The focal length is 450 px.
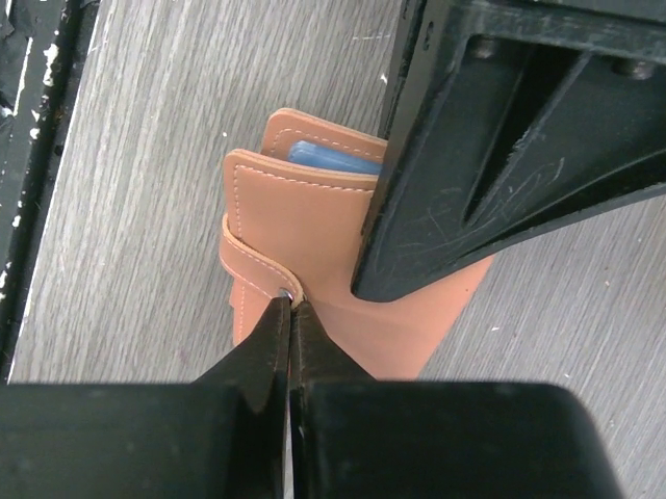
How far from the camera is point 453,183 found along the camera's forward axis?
0.105 m

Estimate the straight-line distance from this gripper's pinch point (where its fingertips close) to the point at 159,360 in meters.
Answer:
0.085

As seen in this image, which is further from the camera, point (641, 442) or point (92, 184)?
point (641, 442)

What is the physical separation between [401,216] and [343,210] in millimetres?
17

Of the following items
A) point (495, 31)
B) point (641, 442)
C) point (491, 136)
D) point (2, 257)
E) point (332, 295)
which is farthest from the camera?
point (641, 442)

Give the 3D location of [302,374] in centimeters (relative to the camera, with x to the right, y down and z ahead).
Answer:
(-0.6, 2.3, 8.3)

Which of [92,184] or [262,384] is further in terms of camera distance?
[92,184]

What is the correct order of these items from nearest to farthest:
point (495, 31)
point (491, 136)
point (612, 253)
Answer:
point (495, 31) → point (491, 136) → point (612, 253)

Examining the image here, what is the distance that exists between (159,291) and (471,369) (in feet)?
0.525

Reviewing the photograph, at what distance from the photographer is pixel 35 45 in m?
0.158

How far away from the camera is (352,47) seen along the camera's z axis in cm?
18.7

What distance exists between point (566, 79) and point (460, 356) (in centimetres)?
17.4

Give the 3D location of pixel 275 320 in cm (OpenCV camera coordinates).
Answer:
(-1.5, 1.9, 11.8)

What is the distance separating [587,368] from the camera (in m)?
0.254

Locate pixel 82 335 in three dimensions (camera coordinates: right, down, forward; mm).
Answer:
(-109, 37, 186)

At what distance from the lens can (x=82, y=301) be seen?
0.601ft

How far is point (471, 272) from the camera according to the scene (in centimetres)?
13.4

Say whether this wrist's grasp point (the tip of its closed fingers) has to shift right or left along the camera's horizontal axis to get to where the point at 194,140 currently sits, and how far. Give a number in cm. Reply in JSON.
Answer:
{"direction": "left", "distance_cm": 4.2}

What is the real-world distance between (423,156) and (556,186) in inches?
1.29

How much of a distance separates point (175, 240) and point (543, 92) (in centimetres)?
14.8

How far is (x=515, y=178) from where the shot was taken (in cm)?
10.3

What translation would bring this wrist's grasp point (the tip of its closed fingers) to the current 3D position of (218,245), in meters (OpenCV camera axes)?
(-0.035, -0.021, 0.043)

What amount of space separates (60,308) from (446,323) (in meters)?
0.156

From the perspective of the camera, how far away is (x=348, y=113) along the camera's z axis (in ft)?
0.632

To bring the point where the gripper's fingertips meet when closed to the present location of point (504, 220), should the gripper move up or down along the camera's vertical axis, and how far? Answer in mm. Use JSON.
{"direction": "up", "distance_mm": 27}

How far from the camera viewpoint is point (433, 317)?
142 mm

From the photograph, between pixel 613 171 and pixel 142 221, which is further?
pixel 142 221
